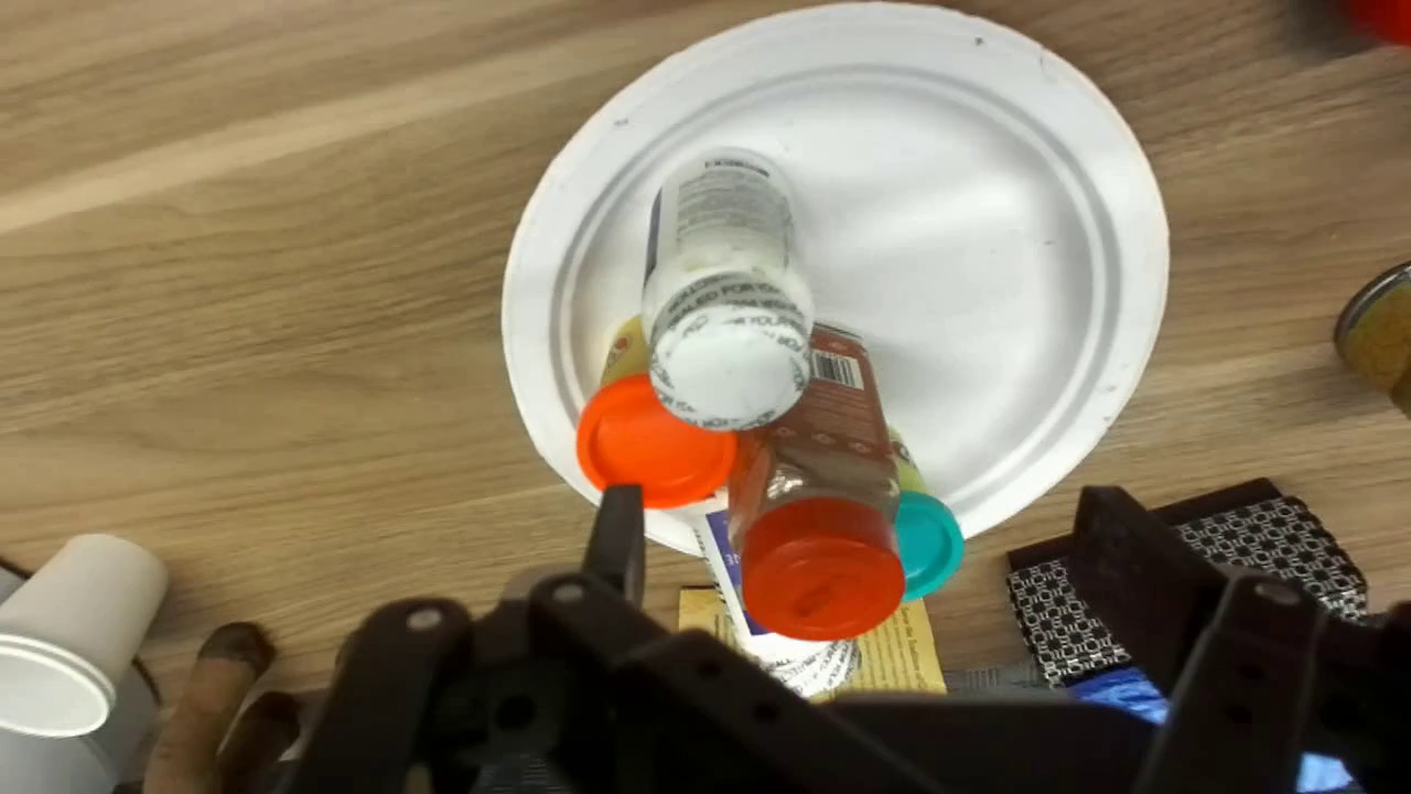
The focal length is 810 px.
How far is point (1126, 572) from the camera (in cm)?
14.1
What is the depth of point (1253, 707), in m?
0.086
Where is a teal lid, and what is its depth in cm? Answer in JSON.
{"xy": [928, 530], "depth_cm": 27.7}
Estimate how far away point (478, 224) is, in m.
0.267
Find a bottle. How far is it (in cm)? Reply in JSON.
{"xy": [728, 301], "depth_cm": 19.0}
